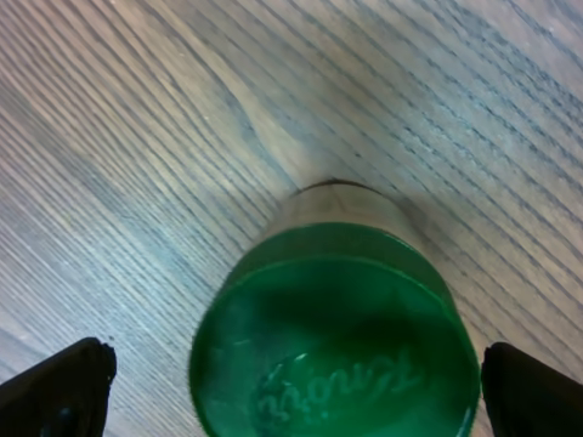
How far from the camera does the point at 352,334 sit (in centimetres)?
7.7

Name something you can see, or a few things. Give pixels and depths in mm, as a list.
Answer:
- green-lidded container (333, 334): 77 mm

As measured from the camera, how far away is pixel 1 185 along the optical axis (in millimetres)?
181

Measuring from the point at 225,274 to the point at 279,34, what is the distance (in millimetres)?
101

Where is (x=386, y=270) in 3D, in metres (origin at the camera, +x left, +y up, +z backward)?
(-0.019, -0.010, -0.077)

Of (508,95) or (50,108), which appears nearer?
(508,95)

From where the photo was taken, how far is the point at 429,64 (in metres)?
0.143

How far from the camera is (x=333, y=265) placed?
78mm

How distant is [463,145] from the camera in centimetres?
14.8

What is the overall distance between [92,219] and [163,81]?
6.9 cm

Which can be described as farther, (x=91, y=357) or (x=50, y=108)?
(x=50, y=108)

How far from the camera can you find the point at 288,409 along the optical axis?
7.9cm

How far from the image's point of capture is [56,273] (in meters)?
0.188

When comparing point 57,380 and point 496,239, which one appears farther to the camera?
point 496,239

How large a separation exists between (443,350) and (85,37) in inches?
6.70

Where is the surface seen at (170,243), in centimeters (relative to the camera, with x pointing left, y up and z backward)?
(5.3, -1.1, -17.6)

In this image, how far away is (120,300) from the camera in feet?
0.613

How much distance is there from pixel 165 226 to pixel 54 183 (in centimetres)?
5.4
